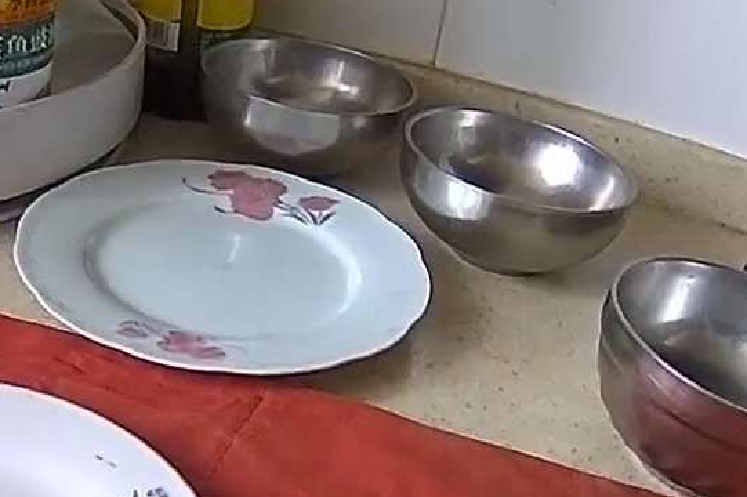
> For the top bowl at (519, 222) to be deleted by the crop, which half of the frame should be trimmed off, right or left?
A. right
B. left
A.
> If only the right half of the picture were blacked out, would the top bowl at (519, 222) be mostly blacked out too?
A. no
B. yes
B.
